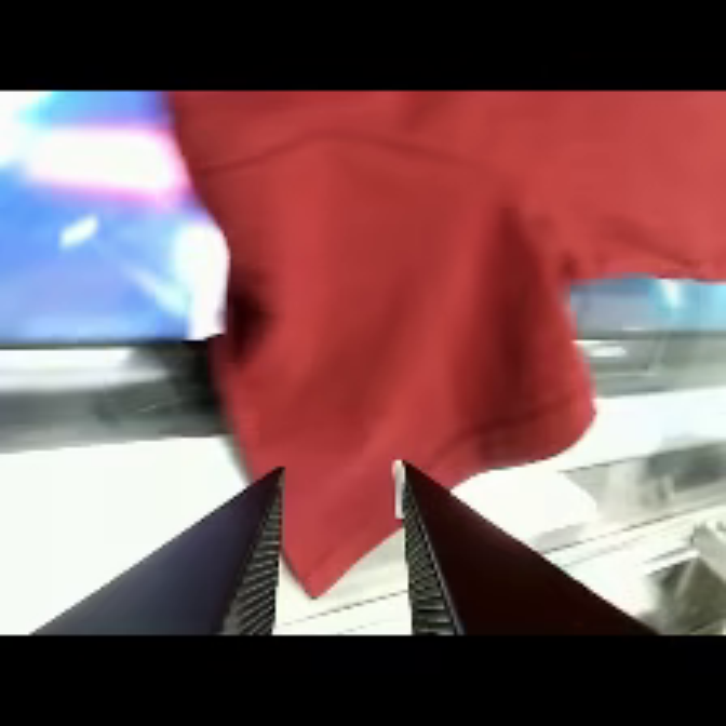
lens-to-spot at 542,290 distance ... 12.4 inches.
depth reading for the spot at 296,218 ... 10.0 inches.
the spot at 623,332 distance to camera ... 15.2 inches.
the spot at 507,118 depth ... 11.4 inches.
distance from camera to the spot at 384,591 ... 14.2 inches.
